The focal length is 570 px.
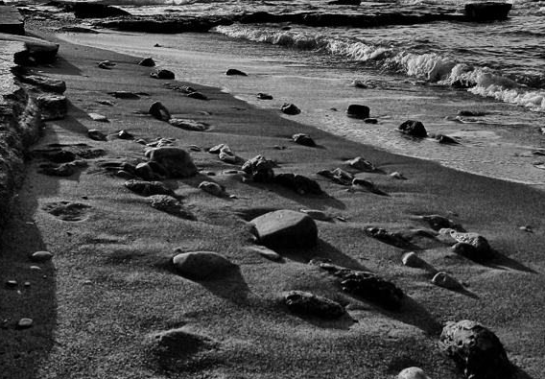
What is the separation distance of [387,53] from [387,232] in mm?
9873

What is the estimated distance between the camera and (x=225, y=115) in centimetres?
611

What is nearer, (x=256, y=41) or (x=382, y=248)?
(x=382, y=248)

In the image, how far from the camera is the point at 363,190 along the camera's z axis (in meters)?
3.99

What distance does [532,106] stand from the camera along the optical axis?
780 cm

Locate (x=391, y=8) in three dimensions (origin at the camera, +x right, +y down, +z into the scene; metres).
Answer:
(6.44, -9.77, 29.34)

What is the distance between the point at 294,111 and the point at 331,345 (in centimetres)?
482

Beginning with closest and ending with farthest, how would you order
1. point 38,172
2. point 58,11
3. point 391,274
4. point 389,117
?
point 391,274 < point 38,172 < point 389,117 < point 58,11

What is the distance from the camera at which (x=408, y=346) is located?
218 cm

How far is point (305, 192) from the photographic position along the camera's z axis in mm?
3796

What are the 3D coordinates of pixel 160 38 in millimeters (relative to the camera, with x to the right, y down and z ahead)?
(-3532, -4783, 17463)

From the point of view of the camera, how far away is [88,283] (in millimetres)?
2301

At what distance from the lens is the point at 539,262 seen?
304cm

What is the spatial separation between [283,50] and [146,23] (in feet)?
24.1

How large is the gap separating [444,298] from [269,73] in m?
8.19

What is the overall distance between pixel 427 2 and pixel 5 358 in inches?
1523

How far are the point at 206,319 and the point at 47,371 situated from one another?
1.96 feet

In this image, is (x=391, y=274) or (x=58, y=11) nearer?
(x=391, y=274)

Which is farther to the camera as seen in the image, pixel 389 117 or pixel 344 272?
pixel 389 117

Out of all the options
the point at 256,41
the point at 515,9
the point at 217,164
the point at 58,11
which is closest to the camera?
the point at 217,164

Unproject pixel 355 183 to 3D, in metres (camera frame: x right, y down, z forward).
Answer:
(0.60, -0.05, 4.08)

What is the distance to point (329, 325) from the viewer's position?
226 centimetres

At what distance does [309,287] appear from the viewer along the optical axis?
252 cm
